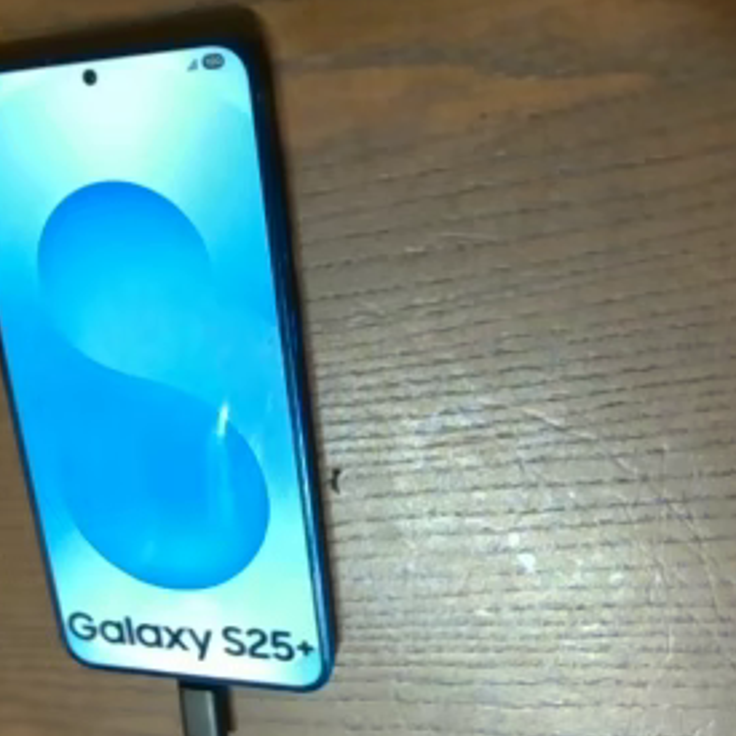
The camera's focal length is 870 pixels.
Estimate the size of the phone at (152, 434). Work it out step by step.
Physical span ~ 15.4 cm
Edges: (104, 44), (183, 676)
Apparent span = sqrt((183 - 104)**2 + (676 - 44)**2) = 637 px
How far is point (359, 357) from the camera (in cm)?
19.2
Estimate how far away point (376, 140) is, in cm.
17.8
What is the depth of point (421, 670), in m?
0.210
